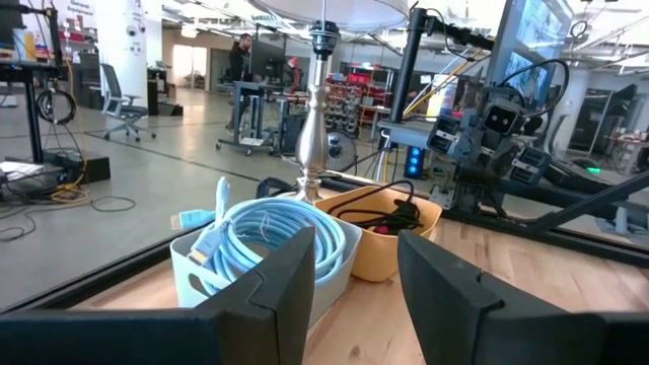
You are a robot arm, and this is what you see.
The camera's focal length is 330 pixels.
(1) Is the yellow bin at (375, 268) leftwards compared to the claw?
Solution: nope
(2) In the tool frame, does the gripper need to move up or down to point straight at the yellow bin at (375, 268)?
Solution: down
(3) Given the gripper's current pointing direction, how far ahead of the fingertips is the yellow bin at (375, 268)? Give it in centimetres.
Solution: 27.0 centimetres
